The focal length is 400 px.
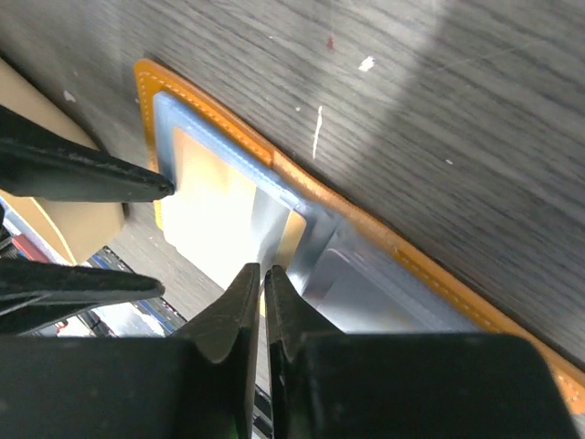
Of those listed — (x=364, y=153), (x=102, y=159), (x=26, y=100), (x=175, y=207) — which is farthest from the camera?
(x=26, y=100)

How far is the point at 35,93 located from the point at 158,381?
222mm

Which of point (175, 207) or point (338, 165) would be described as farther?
point (175, 207)

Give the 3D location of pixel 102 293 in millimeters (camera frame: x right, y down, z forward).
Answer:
(-64, 25, 130)

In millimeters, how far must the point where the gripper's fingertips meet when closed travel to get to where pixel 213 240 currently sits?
28

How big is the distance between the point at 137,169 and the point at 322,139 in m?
0.078

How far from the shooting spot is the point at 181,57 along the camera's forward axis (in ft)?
0.383

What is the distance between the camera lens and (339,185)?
4.29 inches

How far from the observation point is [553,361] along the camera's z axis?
0.313 ft

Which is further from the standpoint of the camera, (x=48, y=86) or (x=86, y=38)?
(x=48, y=86)

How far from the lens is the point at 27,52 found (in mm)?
189

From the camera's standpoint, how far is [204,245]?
0.565 feet

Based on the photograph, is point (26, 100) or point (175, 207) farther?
point (26, 100)

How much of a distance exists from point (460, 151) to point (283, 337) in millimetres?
51

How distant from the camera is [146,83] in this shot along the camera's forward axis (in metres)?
0.132

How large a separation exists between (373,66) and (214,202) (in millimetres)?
80

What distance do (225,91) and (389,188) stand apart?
0.179ft

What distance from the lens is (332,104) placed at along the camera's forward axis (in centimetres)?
9.3

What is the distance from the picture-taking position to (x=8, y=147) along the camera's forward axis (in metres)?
0.122

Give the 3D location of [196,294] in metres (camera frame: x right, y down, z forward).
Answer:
(-0.065, 0.051, 0.265)

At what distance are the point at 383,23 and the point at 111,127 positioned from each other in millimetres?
148

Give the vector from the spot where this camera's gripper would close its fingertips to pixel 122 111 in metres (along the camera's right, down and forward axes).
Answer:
(-0.060, -0.066, 0.015)

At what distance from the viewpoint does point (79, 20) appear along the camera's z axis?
14.0cm

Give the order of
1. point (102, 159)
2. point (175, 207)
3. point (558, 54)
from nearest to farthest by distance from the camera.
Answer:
point (558, 54), point (102, 159), point (175, 207)

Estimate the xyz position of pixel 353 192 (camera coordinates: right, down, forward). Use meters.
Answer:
(0.016, -0.007, 0.108)

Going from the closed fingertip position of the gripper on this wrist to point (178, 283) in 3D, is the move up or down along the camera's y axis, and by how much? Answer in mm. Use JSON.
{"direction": "down", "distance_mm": 25}

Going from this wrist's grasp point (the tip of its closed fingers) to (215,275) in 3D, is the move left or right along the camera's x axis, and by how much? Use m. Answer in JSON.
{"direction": "left", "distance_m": 0.025}
